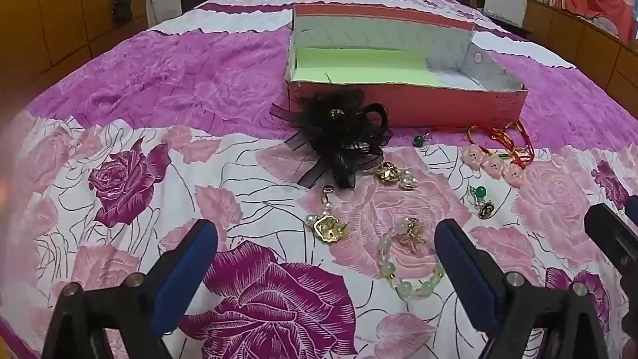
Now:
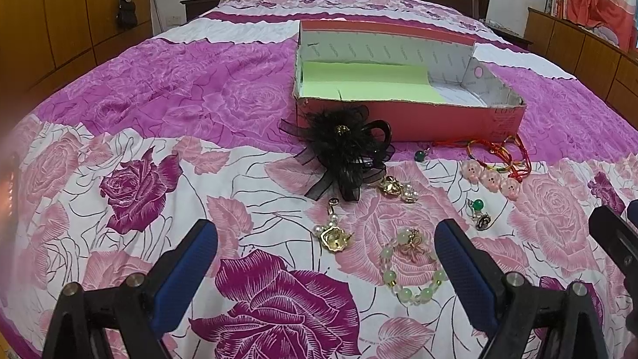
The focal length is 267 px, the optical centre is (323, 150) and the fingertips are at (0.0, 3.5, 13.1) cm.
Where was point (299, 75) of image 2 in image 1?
[292, 61]
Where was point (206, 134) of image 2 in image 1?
[197, 123]
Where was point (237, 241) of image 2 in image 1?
[225, 232]
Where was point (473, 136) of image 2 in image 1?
[473, 121]
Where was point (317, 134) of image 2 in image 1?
[309, 119]
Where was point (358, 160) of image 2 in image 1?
[353, 146]
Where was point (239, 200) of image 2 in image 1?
[228, 189]
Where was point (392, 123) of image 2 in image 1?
[388, 106]
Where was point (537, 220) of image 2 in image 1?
[542, 209]
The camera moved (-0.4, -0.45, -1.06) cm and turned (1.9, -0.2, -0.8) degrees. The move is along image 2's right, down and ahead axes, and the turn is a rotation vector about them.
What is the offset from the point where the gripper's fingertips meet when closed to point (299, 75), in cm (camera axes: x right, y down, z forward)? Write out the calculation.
Match in image 1: (292, 61)
Lens distortion: small
Corrected for the turn = (292, 61) rotated by (-1.9, 0.2, 0.8) degrees = (294, 70)
Parallax in x = 294 - 299 = -5 px, too small to triangulate
Depth by eye: about 30.2 cm
Right of the camera: about -2.8 cm
Down from the camera: about -8.7 cm
Offset = (right, down, depth) - fingertips = (-2.8, -8.7, 30.2) - (0.0, 3.5, 13.1) = (-2.8, -12.2, 17.1) cm
Would closing now pinch that exact spot? no
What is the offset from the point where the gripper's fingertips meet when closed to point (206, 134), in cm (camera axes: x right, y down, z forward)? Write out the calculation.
Match in image 1: (197, 123)
Lens distortion: small
Corrected for the turn = (197, 123) rotated by (-1.9, 0.2, 0.8) degrees = (199, 130)
Parallax in x = 199 - 206 = -7 px, too small to triangulate
Depth by eye: about 24.9 cm
Right of the camera: about -11.7 cm
Down from the camera: about -1.5 cm
Offset = (right, down, depth) - fingertips = (-11.7, -1.5, 24.9) - (0.0, 3.5, 13.1) = (-11.7, -5.0, 11.8) cm
Would closing now pinch that exact spot? no
